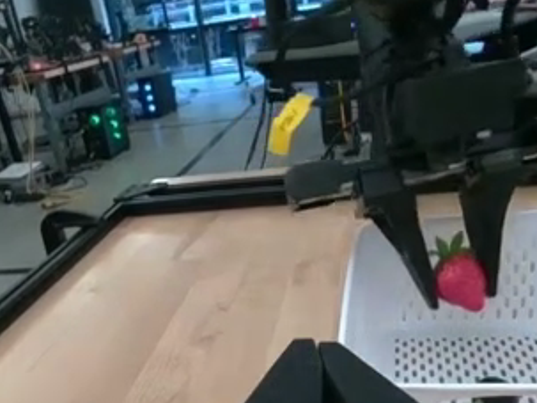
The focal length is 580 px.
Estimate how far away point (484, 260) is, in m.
0.34
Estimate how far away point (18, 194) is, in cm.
369.0
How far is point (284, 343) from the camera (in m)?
0.43
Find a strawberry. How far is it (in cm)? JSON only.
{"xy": [461, 277], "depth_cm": 33.1}
